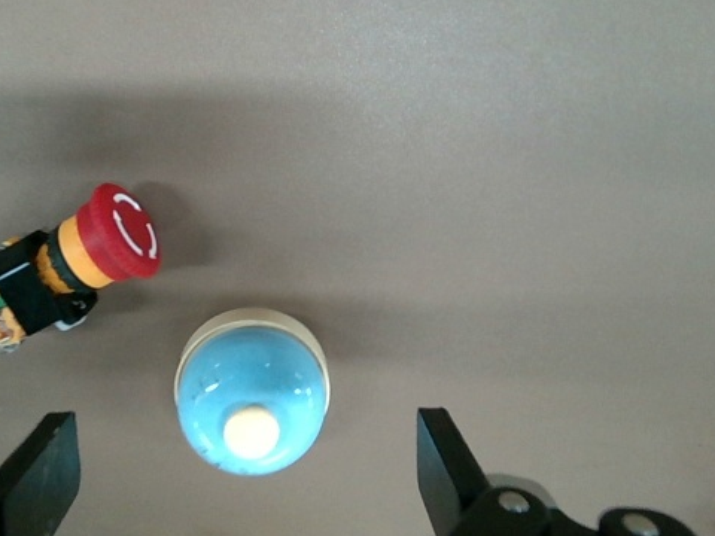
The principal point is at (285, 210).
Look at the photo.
Prompt: Determine where the translucent blue dome bell lies with respect to the gripper's fingertips, reporting x, y, z in metres with camera axes x right, y down, z forward.
Response: (-0.001, -0.001, 0.050)

Prompt: Give the red button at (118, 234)'s location relative to the fingertip point as (x, y, z) in metres; axes follow the camera with x right, y down, z forward.
Response: (-0.047, -0.051, 0.037)

